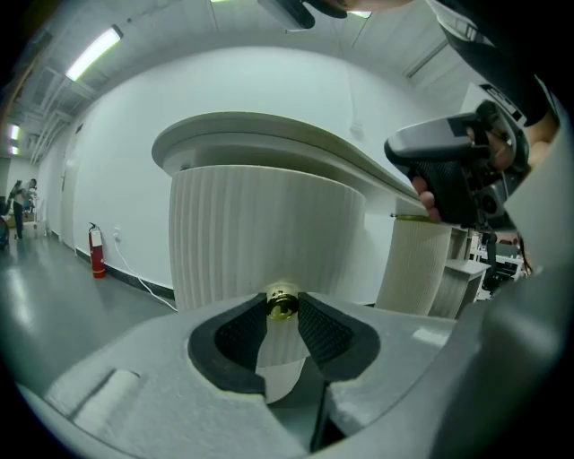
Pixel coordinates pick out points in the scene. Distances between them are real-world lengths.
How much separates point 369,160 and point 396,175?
100.3 cm

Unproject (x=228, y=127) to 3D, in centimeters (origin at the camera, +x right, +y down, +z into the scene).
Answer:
(-6.2, -10.9, 11.8)

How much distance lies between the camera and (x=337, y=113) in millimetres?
730

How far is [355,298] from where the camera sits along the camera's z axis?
0.87m

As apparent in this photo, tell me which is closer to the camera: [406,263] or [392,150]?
[392,150]

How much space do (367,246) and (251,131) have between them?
0.94 metres

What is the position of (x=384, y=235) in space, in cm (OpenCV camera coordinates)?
(70.0, 4.5, 84.1)

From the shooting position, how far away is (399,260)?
20.23 inches

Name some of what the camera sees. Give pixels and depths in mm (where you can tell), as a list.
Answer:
- red fire extinguisher (96, 261)
- rounded tabletop (268, 134): 133 mm
- small brass drawer knob (282, 305)

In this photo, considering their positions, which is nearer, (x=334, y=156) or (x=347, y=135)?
(x=334, y=156)

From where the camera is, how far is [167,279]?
739 millimetres

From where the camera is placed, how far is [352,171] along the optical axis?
0.604ft

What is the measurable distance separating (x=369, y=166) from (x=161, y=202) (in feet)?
3.55

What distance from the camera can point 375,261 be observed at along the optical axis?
853mm

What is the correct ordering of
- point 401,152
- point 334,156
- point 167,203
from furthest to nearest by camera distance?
point 167,203 → point 334,156 → point 401,152

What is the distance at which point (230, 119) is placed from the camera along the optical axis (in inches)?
4.20

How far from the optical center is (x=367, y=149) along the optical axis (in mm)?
770

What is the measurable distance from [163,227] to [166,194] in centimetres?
21.9
